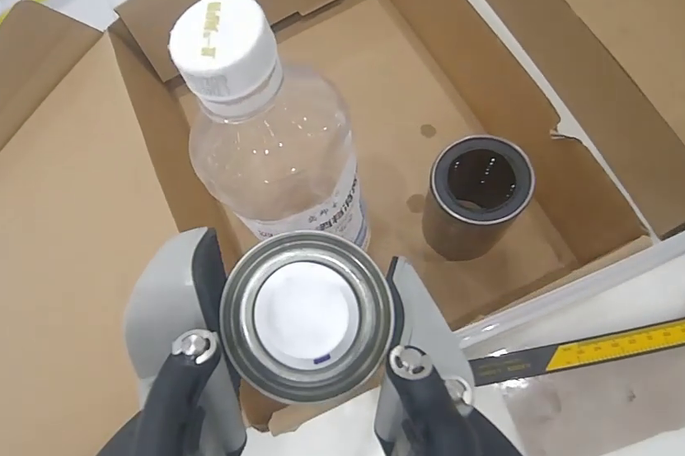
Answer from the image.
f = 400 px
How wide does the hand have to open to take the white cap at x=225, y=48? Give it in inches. About 1.1 in, judging by the image.
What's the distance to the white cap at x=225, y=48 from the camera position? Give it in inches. Its depth is about 4.2 in.
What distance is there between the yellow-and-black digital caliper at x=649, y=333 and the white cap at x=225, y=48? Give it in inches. ~10.5 in
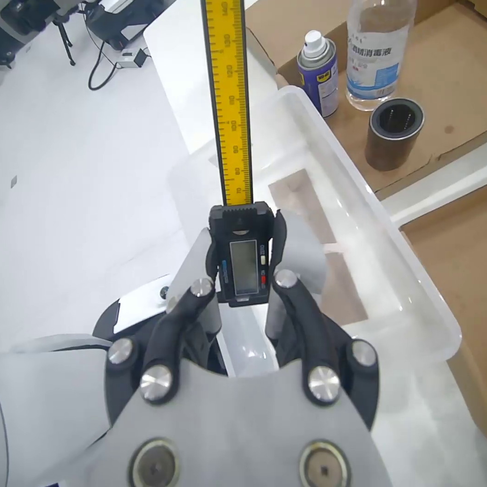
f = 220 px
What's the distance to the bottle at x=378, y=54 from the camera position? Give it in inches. Its depth is about 8.4 in.
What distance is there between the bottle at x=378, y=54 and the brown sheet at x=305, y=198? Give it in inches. ~6.8 in
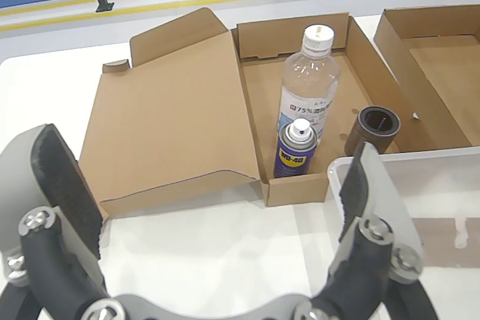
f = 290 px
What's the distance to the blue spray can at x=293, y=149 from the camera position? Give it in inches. Its depth is about 12.6 in.
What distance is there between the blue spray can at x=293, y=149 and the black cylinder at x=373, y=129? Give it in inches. ~4.5 in
